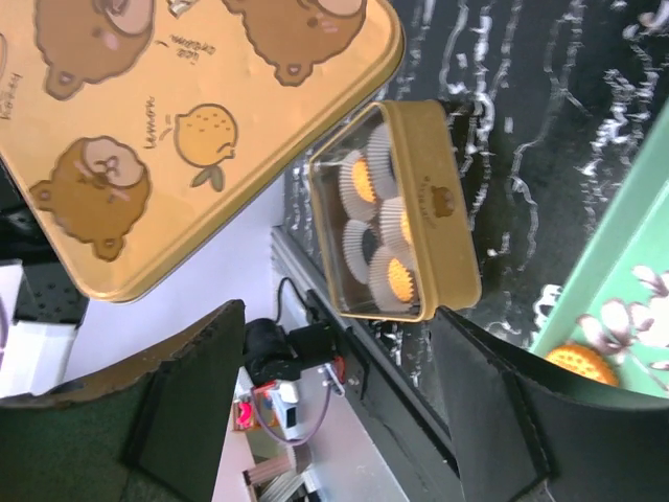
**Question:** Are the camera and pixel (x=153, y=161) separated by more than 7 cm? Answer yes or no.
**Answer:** yes

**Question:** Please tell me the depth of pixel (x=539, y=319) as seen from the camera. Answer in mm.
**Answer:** around 289 mm

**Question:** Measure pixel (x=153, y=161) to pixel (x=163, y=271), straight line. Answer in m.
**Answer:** around 0.05 m

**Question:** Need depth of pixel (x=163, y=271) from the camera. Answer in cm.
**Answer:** around 17 cm

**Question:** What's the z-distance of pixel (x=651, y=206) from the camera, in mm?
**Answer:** around 208 mm

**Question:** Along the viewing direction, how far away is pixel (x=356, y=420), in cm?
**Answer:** around 62 cm

